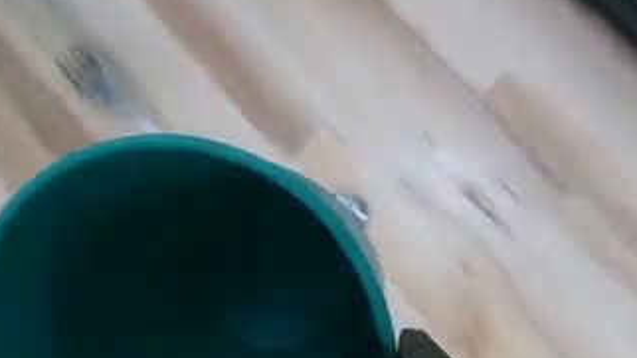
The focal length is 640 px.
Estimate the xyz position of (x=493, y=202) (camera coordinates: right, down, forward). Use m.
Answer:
(0.117, 0.017, 0.429)

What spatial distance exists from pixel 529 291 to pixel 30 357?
35.2cm

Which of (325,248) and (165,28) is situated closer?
(325,248)

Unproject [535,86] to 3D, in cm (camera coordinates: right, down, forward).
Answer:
(14.5, -6.1, 44.1)

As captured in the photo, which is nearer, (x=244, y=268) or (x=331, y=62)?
(x=244, y=268)

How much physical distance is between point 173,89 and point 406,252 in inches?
8.11

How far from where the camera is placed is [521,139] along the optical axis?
43.5cm

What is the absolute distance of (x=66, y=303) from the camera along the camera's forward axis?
13.8 cm

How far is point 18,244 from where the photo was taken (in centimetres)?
11.8

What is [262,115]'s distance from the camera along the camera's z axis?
0.463 metres

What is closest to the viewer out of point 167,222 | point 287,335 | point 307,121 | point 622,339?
point 167,222

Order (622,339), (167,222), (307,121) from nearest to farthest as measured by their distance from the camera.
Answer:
(167,222), (622,339), (307,121)

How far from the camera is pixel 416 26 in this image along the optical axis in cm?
46.0

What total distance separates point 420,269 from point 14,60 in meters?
0.345

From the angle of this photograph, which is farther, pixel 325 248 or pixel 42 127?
pixel 42 127

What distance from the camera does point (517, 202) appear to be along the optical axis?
42.7 centimetres

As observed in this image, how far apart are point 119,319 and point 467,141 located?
1.076ft

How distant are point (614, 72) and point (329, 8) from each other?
19.8cm

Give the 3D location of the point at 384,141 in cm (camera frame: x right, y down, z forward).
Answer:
(4.5, -2.5, 44.7)

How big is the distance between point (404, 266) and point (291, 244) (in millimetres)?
252

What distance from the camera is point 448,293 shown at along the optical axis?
42.1 centimetres

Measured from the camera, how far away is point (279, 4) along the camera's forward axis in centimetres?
47.7

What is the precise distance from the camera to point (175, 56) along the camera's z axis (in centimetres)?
48.1
